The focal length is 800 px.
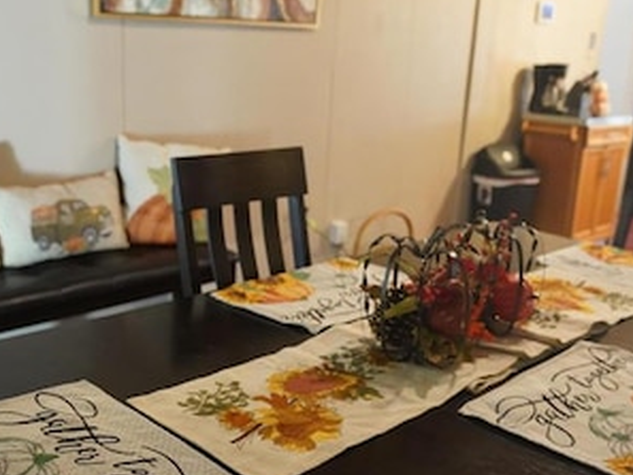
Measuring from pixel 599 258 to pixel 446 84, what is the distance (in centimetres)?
256

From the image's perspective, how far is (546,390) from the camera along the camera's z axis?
127 centimetres

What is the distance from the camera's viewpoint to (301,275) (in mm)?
1842

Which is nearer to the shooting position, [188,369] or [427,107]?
[188,369]

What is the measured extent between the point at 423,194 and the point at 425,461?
353 centimetres

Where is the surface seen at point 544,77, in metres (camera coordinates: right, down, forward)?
(1.40, -0.97, 5.03)

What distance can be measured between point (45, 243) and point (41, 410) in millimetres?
1547

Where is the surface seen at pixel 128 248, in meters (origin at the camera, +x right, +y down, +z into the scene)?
(-0.66, 0.04, 2.79)

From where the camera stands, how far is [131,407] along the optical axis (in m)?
1.14

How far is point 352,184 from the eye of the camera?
13.3 ft

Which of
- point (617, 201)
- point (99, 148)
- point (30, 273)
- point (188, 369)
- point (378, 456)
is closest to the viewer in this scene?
point (378, 456)

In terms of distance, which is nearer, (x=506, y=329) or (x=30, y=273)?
(x=506, y=329)

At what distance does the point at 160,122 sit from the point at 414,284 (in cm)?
199

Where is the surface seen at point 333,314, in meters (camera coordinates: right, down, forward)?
(0.03, 0.15, 1.59)

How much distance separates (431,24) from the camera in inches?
167

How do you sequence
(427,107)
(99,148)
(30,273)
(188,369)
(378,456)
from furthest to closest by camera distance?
(427,107) > (99,148) > (30,273) > (188,369) > (378,456)

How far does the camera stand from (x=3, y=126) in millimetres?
2672

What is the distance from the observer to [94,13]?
2.82m

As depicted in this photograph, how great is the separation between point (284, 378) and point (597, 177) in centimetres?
414

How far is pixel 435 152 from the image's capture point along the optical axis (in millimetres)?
4541

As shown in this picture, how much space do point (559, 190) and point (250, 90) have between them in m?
2.29

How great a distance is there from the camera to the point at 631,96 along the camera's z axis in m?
6.56

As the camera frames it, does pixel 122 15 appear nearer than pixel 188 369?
No
